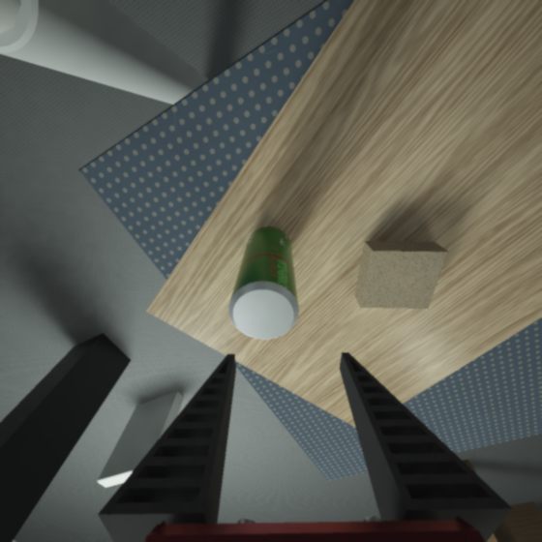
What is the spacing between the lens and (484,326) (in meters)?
0.357

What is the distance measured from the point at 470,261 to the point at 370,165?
0.579 ft

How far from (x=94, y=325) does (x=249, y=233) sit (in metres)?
1.508

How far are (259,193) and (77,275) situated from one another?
1376 mm

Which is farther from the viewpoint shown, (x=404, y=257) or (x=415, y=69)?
(x=404, y=257)

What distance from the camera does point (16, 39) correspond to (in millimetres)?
211

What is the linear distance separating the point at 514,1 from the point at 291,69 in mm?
181

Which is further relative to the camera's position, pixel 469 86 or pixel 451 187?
pixel 451 187

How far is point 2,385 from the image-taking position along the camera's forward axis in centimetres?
168.1

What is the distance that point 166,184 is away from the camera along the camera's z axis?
0.281 meters

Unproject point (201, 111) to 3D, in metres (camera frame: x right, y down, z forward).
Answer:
(-0.066, -0.153, 0.249)

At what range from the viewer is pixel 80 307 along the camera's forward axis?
137.0 cm

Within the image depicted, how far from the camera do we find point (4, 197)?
111.1 centimetres

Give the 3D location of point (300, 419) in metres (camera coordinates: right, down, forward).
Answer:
(0.053, 0.266, 0.465)

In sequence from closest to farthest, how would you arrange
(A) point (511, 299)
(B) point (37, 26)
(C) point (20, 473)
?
(B) point (37, 26) < (A) point (511, 299) < (C) point (20, 473)

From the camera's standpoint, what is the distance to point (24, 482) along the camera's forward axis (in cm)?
93.2

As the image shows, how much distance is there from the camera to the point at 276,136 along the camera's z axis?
25.6 cm

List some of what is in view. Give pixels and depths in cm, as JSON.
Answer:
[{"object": "can", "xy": [265, 286], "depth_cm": 18.2}, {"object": "box", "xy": [399, 274], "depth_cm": 29.1}]
